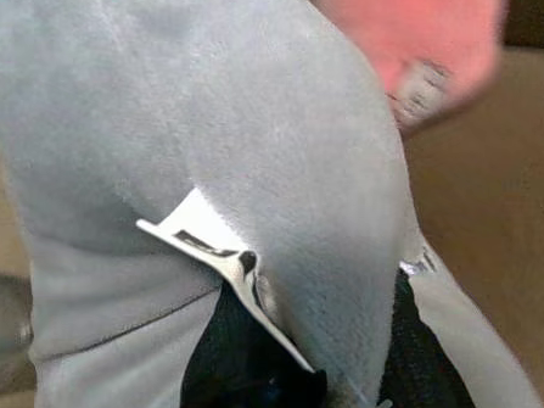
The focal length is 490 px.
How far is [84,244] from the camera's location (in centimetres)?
11.1

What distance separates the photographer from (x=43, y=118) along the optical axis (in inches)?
4.04

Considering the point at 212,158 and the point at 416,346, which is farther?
the point at 212,158

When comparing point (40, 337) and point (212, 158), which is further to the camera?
point (40, 337)

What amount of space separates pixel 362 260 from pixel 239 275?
0.060ft

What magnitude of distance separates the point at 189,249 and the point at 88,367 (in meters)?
0.049

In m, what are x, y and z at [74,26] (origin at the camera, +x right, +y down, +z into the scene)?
(-0.040, -0.036, 0.100)

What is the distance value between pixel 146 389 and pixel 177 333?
0.047ft

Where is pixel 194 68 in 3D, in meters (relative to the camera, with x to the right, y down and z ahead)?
(-0.014, -0.025, 0.091)

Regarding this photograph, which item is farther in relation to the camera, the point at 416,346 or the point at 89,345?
the point at 89,345

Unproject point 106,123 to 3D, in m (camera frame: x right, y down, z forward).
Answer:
(-0.032, -0.015, 0.095)

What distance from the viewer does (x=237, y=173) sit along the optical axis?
8.1 cm

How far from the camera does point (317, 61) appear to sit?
89mm

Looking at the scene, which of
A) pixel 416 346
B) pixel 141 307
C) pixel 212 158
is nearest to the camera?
pixel 416 346

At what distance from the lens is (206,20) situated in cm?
9.5

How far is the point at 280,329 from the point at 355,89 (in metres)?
0.044

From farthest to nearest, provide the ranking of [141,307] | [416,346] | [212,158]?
[141,307] → [212,158] → [416,346]

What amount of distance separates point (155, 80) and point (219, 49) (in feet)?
0.044

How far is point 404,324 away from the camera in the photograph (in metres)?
0.063

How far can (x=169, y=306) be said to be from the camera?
0.101m

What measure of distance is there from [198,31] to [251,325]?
0.059m

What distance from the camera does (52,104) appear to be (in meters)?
0.101

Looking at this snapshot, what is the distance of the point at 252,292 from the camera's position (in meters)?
0.070
